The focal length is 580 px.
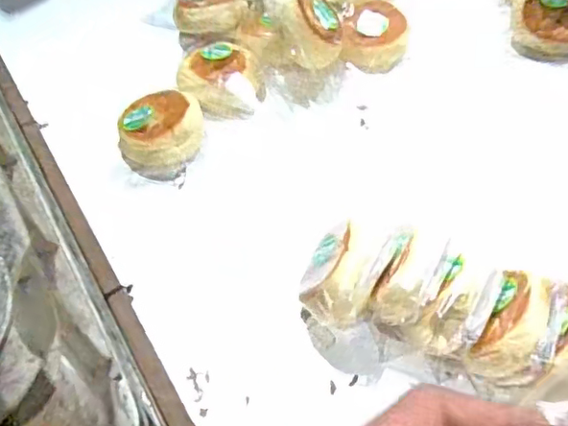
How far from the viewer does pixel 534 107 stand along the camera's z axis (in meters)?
0.624

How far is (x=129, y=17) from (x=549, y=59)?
519 millimetres

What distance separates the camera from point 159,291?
521mm

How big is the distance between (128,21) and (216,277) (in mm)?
392

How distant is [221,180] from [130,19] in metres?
0.295

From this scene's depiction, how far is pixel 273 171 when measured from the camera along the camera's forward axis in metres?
0.599

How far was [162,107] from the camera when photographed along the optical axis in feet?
1.935

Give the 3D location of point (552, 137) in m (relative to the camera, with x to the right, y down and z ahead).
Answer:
(0.280, -0.079, 0.600)

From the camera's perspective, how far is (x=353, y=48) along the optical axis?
651 mm

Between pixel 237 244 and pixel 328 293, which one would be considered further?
pixel 237 244

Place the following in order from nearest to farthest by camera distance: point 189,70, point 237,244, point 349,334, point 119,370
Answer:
1. point 119,370
2. point 349,334
3. point 237,244
4. point 189,70

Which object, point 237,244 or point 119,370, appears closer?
point 119,370

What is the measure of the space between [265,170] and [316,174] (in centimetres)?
5.3

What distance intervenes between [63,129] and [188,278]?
241mm

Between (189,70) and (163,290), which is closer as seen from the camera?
(163,290)

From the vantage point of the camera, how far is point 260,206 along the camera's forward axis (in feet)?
1.890

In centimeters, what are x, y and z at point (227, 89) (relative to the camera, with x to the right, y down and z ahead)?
(-6.1, -13.4, 62.5)

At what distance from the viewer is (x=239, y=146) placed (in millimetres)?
610

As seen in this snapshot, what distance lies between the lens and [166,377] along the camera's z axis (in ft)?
1.540

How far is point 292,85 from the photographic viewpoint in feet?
2.078

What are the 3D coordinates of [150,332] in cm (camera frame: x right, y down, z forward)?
(-11.5, 10.2, 49.3)

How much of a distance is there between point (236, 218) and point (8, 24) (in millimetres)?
448

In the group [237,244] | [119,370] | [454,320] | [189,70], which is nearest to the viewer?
[119,370]
